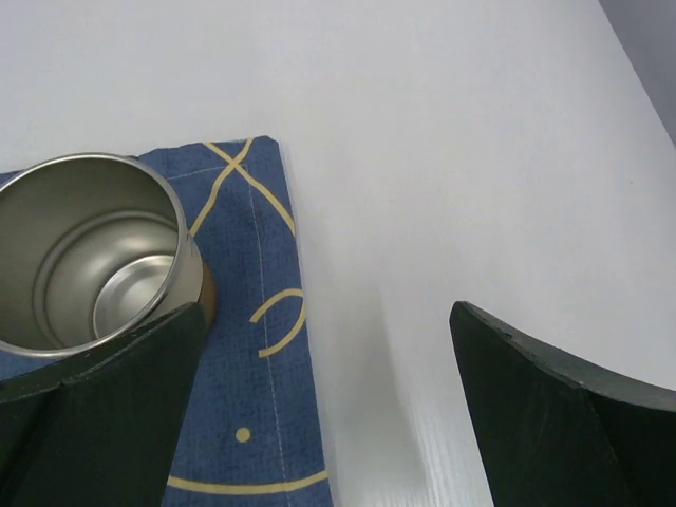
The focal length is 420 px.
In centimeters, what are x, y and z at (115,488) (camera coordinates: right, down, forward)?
(-4.8, 5.0, 8.9)

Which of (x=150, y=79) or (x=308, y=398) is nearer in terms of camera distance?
(x=308, y=398)

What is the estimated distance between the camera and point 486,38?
1.030 feet

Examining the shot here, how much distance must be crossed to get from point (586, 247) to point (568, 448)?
0.666ft

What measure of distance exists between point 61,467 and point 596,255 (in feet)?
0.885

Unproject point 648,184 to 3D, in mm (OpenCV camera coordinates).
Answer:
(204, -48, 269)

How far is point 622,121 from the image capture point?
28.9 cm

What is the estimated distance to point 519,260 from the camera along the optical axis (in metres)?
0.241

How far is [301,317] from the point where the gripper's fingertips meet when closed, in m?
0.069

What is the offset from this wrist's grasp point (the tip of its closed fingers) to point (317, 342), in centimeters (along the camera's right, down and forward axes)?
(-0.7, 2.4, 6.6)

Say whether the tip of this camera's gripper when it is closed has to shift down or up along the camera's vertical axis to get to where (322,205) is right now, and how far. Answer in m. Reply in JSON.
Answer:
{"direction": "up", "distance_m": 0.051}

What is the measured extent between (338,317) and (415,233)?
0.068 meters

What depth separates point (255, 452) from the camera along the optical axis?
0.192 meters

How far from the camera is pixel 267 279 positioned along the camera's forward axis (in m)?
0.224

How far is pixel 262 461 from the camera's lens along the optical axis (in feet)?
0.625

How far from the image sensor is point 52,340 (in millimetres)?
167

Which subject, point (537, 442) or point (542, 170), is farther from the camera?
point (542, 170)

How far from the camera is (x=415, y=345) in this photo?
21.7 centimetres

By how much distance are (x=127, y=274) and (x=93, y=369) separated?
14.5 cm

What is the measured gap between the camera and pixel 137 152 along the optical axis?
0.254 m

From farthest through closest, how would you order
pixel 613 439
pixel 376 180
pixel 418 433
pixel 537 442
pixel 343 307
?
pixel 376 180
pixel 343 307
pixel 418 433
pixel 537 442
pixel 613 439

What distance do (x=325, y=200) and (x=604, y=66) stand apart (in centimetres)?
24.6

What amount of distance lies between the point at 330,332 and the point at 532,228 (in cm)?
13.9

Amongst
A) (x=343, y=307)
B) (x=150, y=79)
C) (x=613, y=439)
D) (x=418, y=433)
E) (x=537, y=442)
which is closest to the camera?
(x=613, y=439)

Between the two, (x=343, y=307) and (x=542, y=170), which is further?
(x=542, y=170)

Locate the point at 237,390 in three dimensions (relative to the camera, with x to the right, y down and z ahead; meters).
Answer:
(-0.049, 0.065, 0.202)

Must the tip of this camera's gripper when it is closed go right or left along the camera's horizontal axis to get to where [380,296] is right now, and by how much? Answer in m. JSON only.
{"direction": "right", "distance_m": 0.027}
